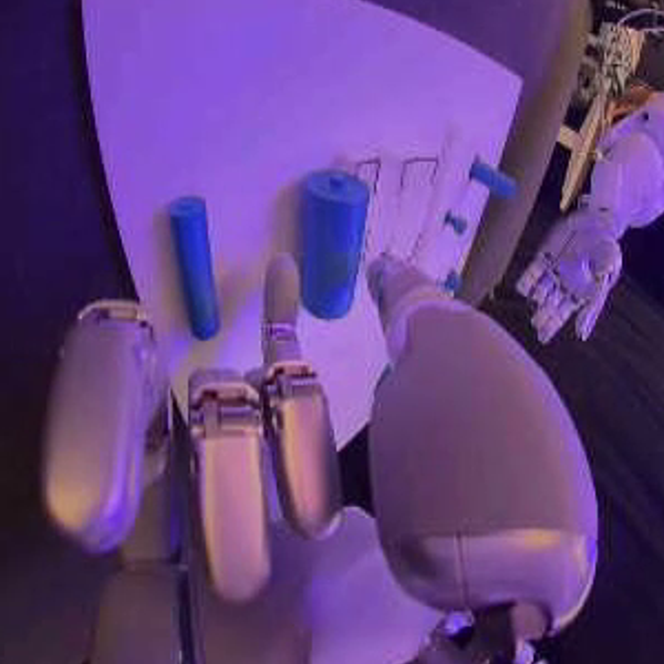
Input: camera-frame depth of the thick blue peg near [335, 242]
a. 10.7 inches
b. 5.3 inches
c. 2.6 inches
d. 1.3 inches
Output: b
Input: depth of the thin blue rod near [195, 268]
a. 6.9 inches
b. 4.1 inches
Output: b
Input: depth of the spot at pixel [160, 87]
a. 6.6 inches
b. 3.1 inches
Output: b
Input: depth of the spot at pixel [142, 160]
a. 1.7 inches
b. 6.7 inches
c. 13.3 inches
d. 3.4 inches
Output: d
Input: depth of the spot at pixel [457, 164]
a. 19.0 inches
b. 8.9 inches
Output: b
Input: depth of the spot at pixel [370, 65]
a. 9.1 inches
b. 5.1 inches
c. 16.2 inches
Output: b
